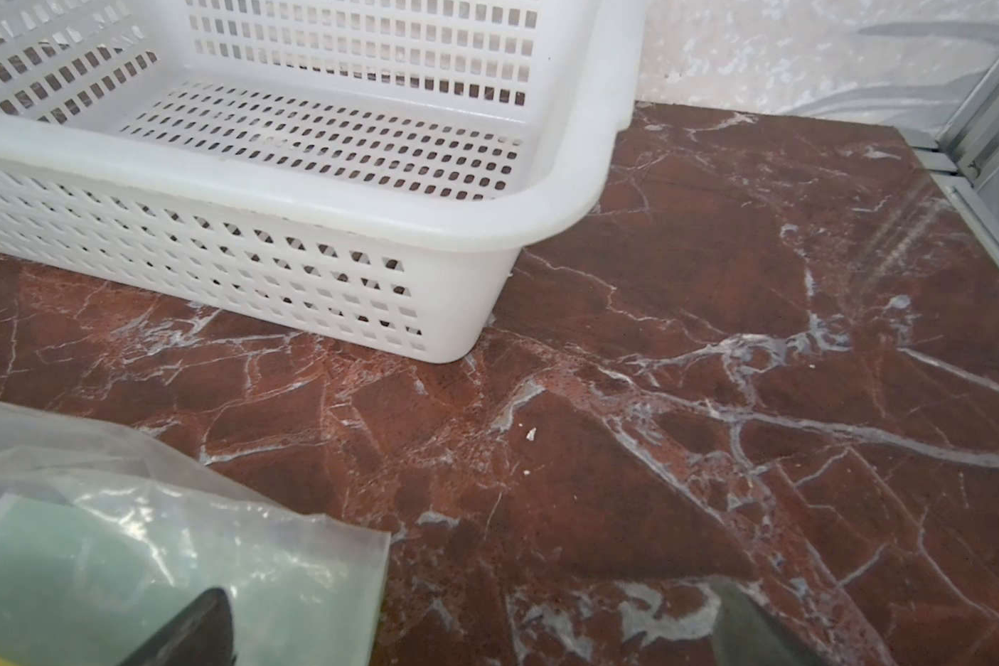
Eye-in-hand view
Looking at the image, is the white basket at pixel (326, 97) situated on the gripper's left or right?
left
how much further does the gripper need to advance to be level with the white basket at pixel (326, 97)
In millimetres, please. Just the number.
313
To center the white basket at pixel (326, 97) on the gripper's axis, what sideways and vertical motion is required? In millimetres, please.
left by 105, up by 78
